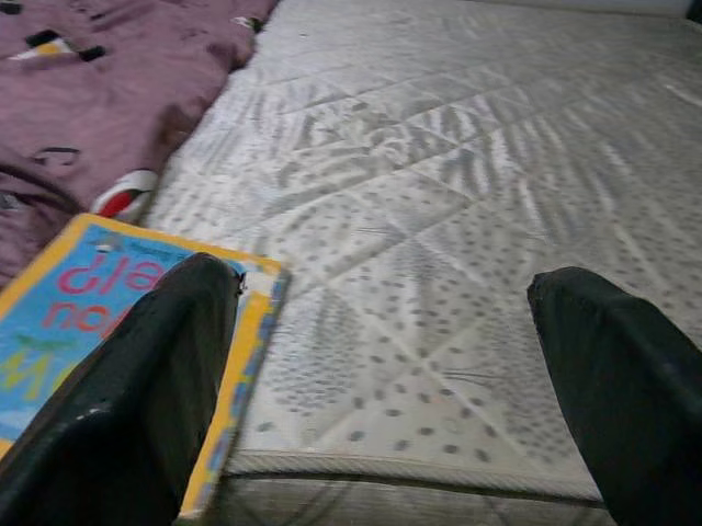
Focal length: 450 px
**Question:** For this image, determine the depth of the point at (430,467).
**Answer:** approximately 25cm

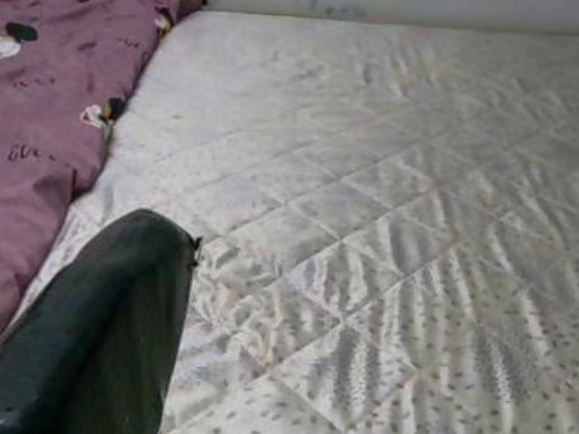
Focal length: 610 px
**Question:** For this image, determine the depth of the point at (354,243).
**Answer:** approximately 71cm

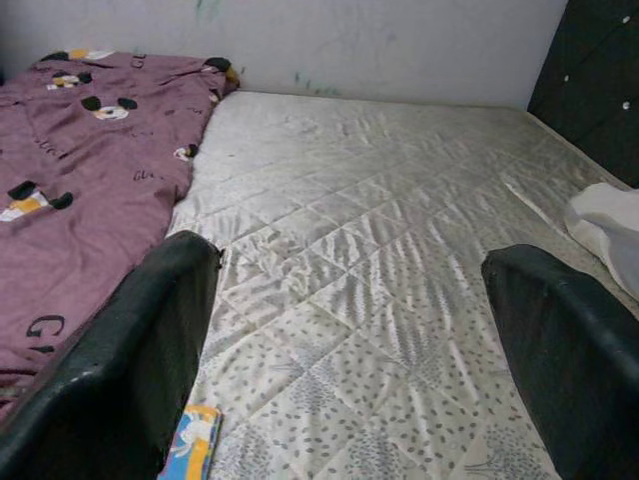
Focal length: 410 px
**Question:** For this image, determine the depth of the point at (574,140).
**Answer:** approximately 123cm

